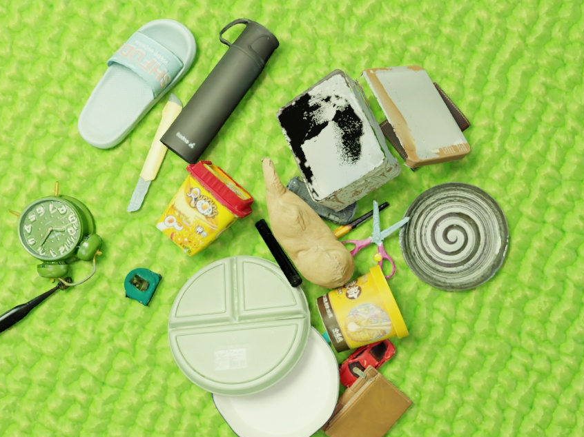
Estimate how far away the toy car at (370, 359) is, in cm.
103.0
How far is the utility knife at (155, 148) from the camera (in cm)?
103.9
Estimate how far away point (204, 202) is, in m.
0.94
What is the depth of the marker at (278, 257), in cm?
100.7
